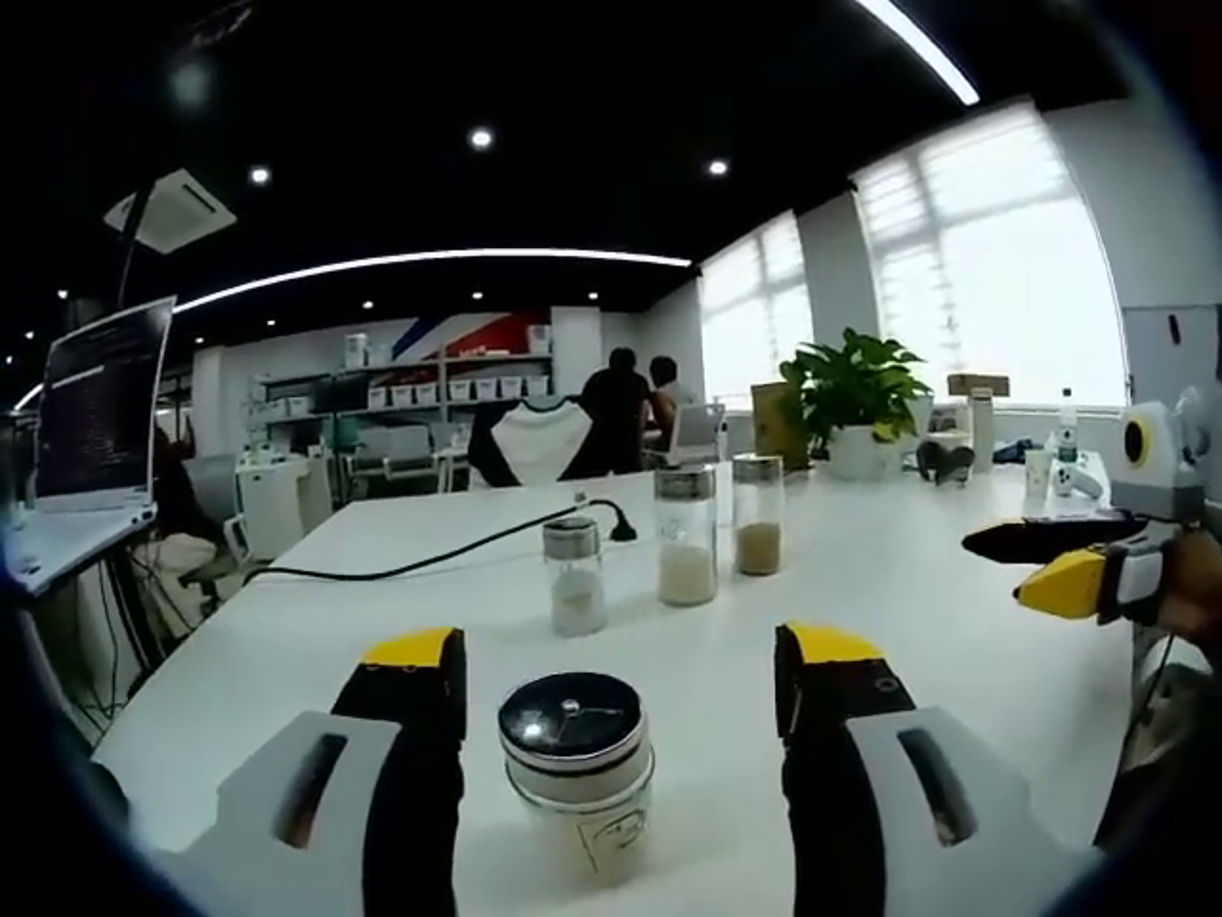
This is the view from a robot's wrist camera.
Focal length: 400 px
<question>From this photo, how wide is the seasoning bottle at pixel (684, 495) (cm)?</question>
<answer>Roughly 4.9 centimeters.</answer>
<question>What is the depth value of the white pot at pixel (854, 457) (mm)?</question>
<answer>Estimated at 830 millimeters.</answer>
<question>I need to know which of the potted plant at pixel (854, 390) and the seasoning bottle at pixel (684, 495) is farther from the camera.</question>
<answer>The potted plant is farther.</answer>
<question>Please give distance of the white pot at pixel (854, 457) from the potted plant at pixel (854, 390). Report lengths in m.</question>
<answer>Approximately 0.156 meters.</answer>
